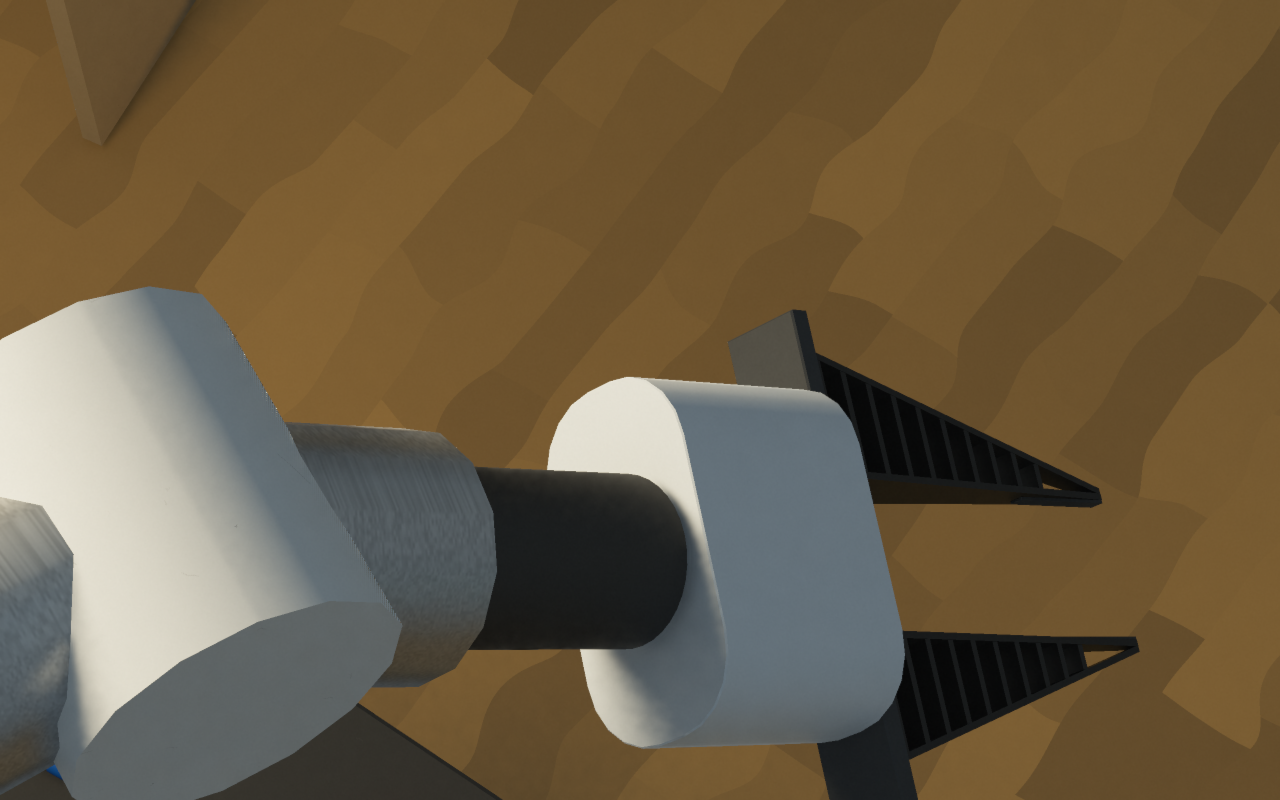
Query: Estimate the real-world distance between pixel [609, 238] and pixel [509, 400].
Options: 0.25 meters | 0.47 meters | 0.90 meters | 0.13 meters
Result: 0.13 meters
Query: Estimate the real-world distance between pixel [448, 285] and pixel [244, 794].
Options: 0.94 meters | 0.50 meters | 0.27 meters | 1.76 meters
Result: 0.94 meters
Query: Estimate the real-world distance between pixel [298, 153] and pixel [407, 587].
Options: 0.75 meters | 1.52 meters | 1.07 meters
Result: 1.52 meters
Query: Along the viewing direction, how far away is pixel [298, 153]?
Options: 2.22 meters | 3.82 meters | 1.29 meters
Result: 2.22 meters
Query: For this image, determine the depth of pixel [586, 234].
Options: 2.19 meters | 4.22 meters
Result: 2.19 meters
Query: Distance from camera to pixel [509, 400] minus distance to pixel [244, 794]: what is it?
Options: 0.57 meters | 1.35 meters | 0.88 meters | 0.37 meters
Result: 0.88 meters
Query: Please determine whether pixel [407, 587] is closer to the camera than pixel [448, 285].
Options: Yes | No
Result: Yes
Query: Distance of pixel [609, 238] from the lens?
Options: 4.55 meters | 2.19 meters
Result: 2.19 meters
